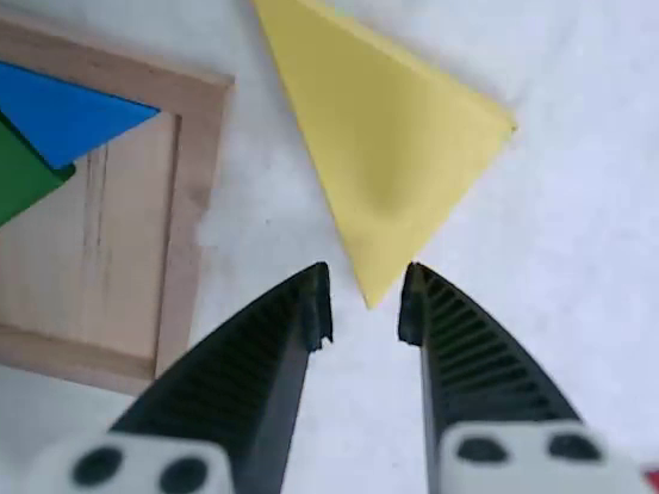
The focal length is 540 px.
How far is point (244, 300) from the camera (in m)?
0.163
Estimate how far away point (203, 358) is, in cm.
9.4
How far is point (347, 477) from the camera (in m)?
0.207
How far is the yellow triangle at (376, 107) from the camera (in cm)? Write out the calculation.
Real size: about 3.9 cm
Endpoints: (302, 136), (456, 77)
Apparent size = sqrt((456 - 302)^2 + (136 - 77)^2) = 165 px
Distance = focal length * real size / apparent size = 540 * 3.9 / 165 = 12.8 cm
